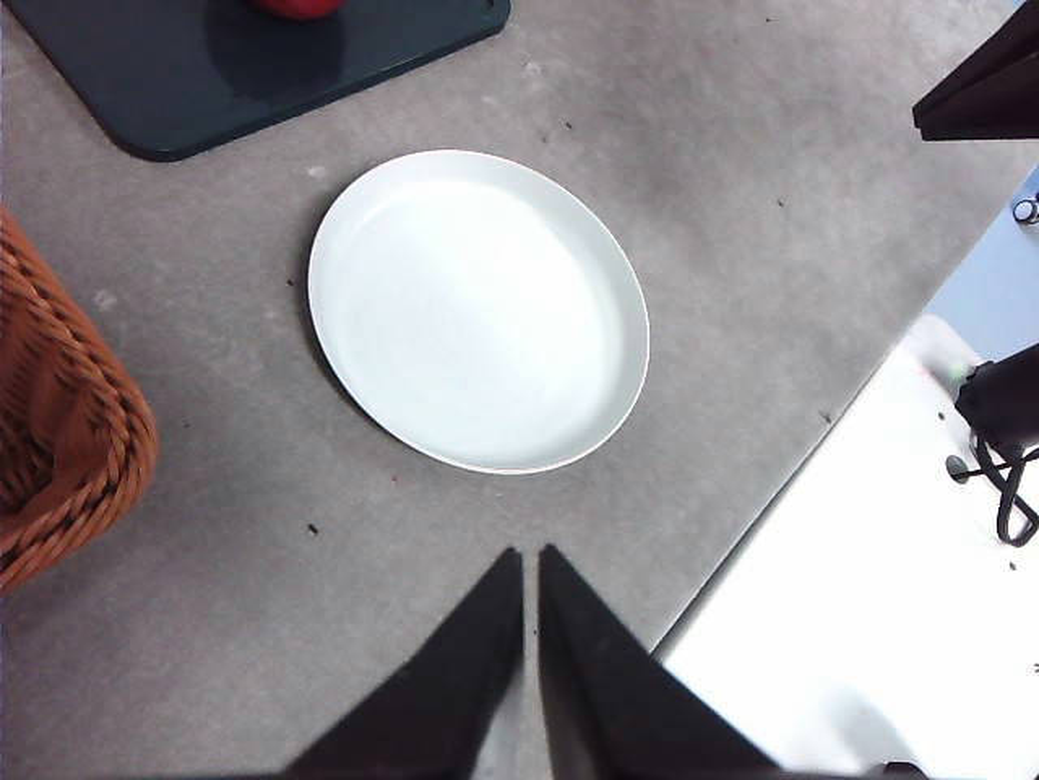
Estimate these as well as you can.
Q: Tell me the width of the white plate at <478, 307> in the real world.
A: The white plate at <478, 307>: about 18.8cm.
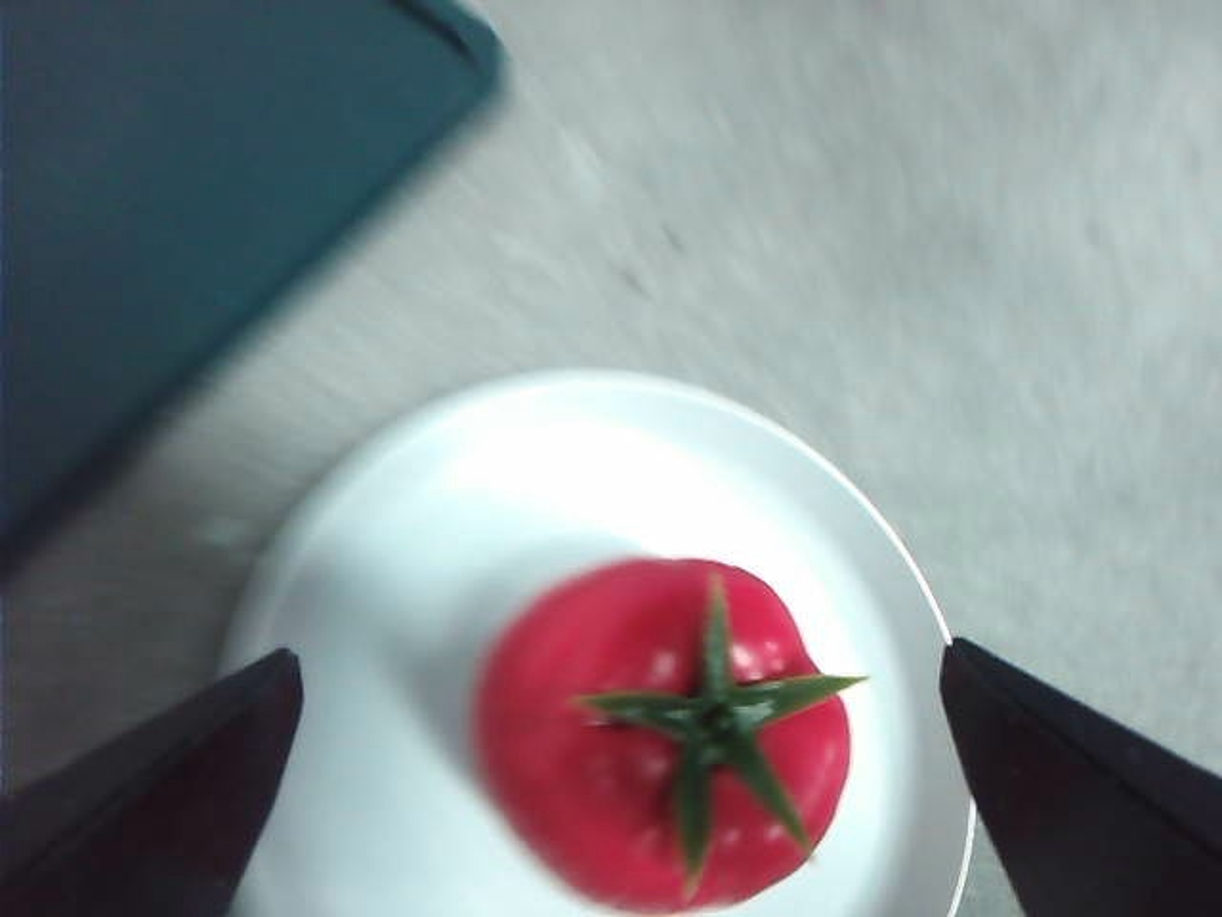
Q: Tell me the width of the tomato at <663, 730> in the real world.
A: The tomato at <663, 730>: about 7.4cm.
